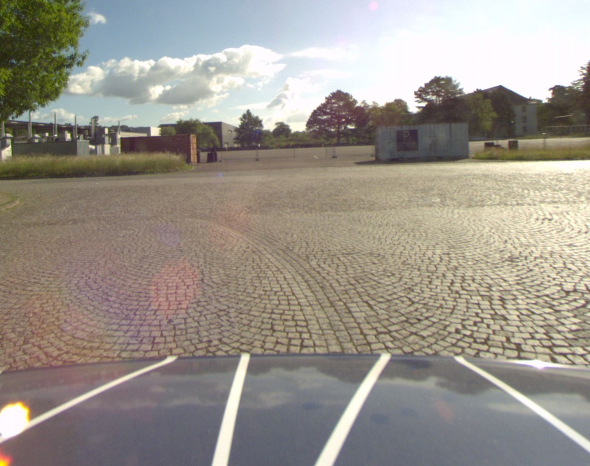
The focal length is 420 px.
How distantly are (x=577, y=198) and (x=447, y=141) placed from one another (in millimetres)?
21314

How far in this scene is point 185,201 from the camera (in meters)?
12.2

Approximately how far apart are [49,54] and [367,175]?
13225 mm

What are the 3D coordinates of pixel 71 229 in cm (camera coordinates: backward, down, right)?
(-841, -6, -473)

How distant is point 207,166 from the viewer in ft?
103

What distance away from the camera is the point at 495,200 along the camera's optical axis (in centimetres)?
1031

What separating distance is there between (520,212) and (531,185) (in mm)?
4679

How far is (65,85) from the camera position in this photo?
48.8 feet

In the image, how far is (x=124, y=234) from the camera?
7.87 meters

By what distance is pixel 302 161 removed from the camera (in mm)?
32092

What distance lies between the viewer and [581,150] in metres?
27.3

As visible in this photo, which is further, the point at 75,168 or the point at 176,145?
the point at 176,145

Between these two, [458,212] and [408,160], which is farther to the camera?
[408,160]

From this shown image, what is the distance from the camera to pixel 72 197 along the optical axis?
14.5 m

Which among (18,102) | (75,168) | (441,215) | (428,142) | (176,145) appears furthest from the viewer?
(176,145)

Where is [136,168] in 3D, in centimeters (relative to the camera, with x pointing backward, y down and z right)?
(-2636, -420, -1059)

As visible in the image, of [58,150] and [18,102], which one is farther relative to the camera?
[58,150]

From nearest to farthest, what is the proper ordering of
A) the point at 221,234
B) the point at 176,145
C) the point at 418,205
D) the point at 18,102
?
1. the point at 221,234
2. the point at 418,205
3. the point at 18,102
4. the point at 176,145

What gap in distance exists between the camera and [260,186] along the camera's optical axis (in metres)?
15.4

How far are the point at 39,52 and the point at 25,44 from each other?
102 cm

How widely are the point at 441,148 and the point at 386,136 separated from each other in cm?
392

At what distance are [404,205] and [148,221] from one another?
5830mm

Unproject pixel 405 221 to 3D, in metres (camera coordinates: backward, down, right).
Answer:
(-8.21, -0.27, 2.02)
